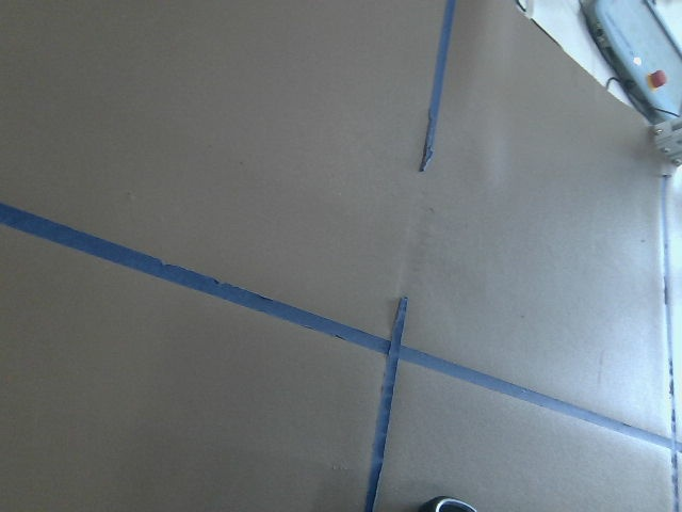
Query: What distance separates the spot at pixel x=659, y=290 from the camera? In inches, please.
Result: approx. 22.9 inches
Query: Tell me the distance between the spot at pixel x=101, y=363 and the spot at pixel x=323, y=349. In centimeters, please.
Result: approx. 12.9 centimeters
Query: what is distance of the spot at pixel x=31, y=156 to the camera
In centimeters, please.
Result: approx. 24.6 centimeters
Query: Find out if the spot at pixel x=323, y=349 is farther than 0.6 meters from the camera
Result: no
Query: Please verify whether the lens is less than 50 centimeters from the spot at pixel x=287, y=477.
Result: yes
